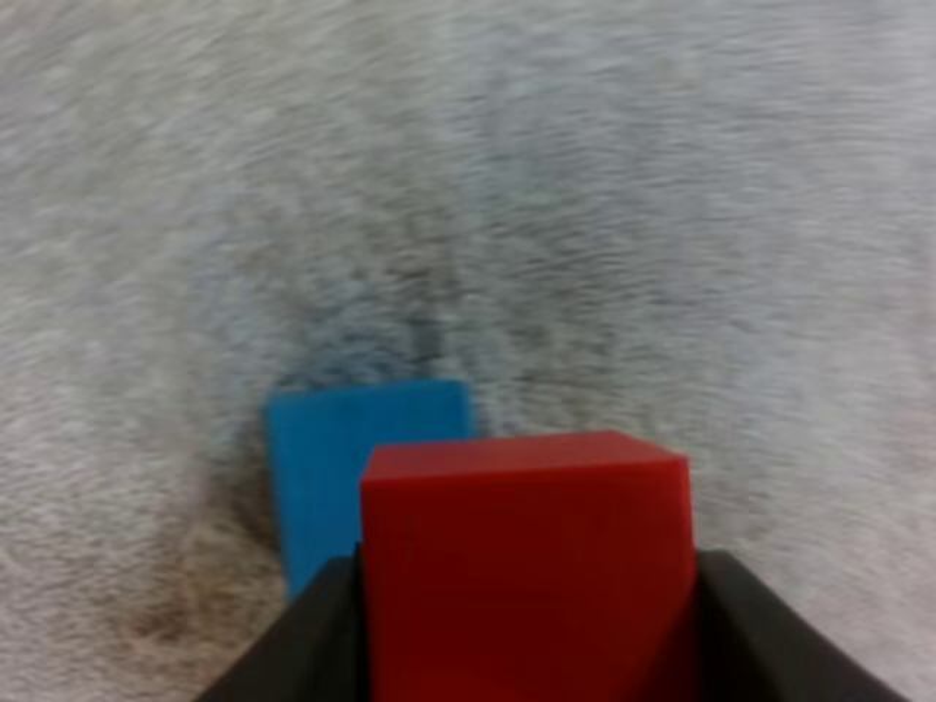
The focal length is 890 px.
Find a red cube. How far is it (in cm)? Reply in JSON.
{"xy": [531, 562], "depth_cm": 9.5}
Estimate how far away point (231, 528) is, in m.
0.20
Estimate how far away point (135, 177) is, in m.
0.19
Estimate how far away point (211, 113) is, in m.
0.20
